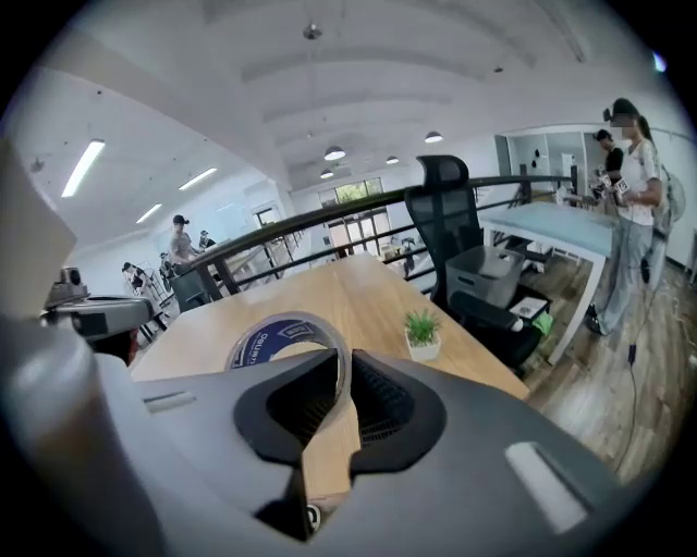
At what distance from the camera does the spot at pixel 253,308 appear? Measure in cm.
62.5cm
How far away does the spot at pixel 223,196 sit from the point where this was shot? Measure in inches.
168.4in
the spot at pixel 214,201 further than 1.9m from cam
yep
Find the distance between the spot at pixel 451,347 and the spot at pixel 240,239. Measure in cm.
100.2cm
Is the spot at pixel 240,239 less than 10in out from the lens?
nope
